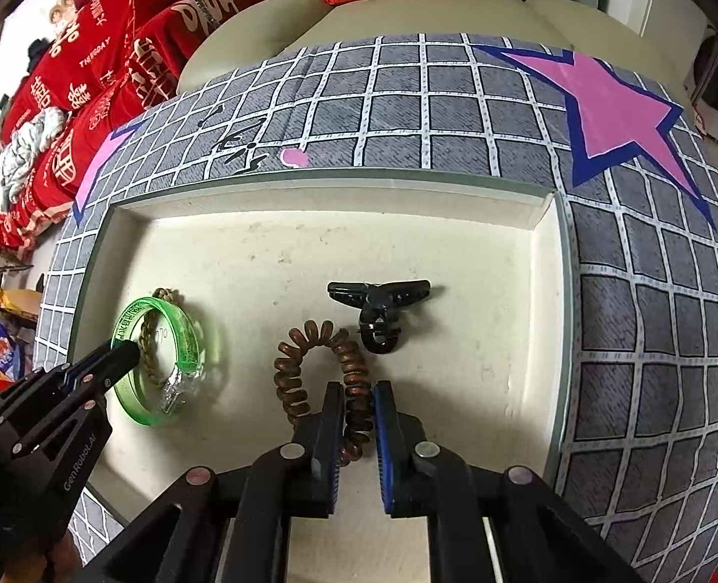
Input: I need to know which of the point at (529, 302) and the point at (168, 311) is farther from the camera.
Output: the point at (168, 311)
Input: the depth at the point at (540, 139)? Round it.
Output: 15 cm
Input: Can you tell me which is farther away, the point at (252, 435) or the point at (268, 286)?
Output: the point at (268, 286)
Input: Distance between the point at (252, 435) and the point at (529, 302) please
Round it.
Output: 15 cm
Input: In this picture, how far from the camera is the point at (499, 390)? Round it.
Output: 12 cm
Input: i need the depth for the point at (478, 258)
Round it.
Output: 14 cm
